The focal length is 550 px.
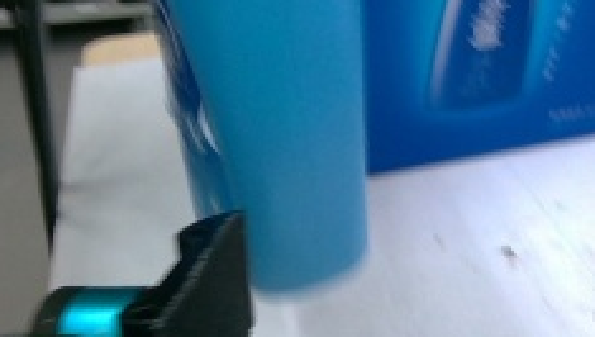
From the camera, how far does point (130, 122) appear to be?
441 millimetres

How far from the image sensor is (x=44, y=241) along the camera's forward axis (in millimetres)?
1257

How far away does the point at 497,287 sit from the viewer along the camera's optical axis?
0.961ft

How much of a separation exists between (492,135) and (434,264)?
0.111 metres

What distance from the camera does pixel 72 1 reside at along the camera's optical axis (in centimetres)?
184.4

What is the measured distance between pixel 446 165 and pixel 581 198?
0.300 ft

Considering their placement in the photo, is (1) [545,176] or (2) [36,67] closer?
(1) [545,176]

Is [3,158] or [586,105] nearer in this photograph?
[586,105]

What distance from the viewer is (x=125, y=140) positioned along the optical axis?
1.386ft

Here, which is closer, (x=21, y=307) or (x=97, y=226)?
(x=97, y=226)

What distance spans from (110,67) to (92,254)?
8.79 inches

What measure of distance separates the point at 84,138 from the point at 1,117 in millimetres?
1387

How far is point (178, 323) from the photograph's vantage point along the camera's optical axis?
0.074 metres

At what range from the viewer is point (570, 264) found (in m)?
0.300

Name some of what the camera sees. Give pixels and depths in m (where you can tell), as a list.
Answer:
- bottle [264,87]
- carton [517,34]: 0.318 m

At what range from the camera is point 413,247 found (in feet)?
1.053

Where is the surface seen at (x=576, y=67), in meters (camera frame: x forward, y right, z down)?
(0.341, 0.180, -0.066)

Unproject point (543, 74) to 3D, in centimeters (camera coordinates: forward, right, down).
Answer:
(34.0, 15.7, -6.0)
